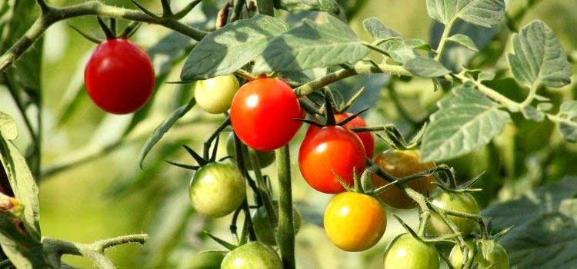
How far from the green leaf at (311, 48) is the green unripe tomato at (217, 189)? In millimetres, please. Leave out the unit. 110
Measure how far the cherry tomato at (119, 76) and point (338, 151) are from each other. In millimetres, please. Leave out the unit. 123
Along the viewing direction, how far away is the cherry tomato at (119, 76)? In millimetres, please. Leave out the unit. 573
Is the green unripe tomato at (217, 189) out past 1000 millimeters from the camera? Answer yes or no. no
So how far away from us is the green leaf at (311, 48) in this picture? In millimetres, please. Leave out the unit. 446
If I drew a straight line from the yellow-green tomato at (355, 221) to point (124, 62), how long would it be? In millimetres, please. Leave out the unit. 141
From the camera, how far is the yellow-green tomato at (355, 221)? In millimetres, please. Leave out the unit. 490
